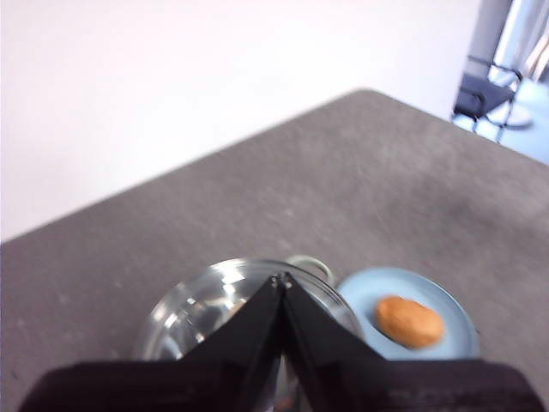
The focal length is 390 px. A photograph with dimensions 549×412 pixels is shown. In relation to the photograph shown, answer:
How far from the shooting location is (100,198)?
2.702ft

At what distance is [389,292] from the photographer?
62.4 cm

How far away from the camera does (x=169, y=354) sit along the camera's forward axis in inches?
17.25

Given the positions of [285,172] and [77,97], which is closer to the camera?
[77,97]

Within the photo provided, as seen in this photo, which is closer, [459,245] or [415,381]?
[415,381]

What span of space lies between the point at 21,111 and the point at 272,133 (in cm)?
55.3

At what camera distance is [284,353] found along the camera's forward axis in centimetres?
12.1

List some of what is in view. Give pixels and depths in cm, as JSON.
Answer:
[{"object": "black chair", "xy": [484, 86], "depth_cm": 201.5}, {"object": "plate", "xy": [442, 296], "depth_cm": 60.3}, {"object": "potato", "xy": [409, 321], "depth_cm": 52.8}, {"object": "lid", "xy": [201, 309], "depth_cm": 47.9}]

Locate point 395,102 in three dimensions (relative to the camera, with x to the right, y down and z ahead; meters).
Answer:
(0.332, -0.302, 1.134)

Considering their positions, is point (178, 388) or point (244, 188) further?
point (244, 188)

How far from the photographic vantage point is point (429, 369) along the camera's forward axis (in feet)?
0.181

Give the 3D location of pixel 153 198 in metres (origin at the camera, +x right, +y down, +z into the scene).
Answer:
(-0.268, -0.016, 0.818)

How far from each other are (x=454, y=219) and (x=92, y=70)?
0.721 meters

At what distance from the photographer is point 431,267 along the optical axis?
2.206ft

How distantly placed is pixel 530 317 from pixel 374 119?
2.062 ft

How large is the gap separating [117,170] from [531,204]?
33.46 inches

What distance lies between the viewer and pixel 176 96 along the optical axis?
2.690ft

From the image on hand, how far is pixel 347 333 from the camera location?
0.293ft
